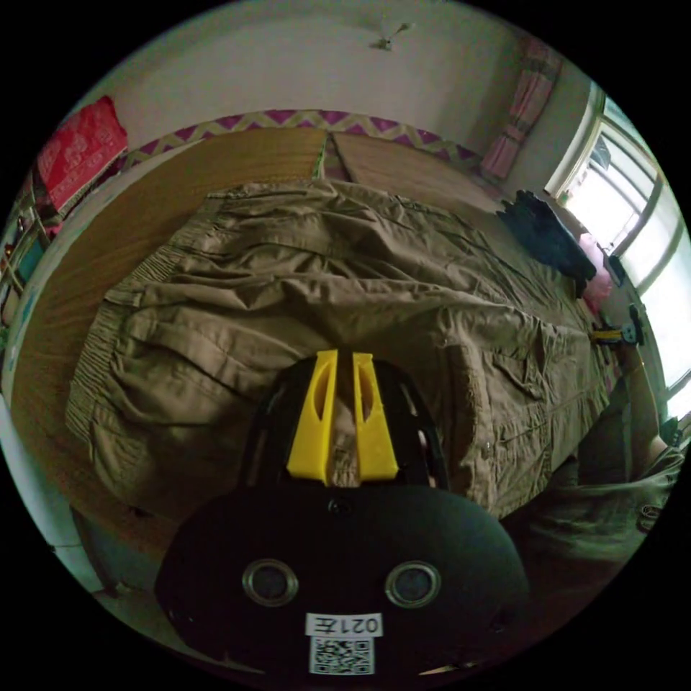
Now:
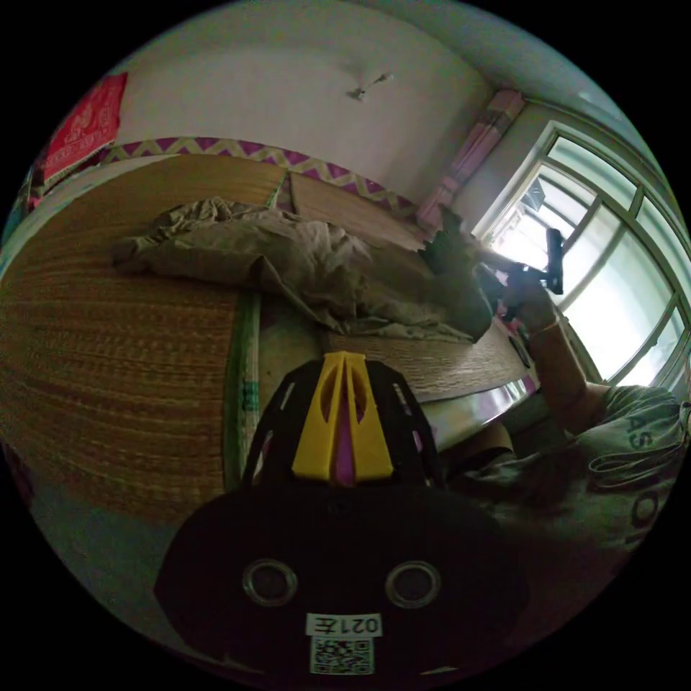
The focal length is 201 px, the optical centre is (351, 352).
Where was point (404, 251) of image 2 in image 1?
[483, 215]
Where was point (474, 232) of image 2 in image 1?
[548, 188]
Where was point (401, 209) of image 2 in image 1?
[463, 160]
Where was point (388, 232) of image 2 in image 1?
[459, 190]
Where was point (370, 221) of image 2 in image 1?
[436, 178]
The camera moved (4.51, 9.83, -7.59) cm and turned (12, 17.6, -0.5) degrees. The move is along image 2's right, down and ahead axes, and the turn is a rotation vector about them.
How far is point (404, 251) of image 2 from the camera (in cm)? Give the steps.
In image 1: (483, 215)
Lens distortion: too large to triangulate
Estimated depth ≈ 81.5 cm
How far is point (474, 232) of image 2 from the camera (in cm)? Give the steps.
In image 1: (548, 188)
Lens distortion: too large to triangulate
Estimated depth ≈ 151.6 cm
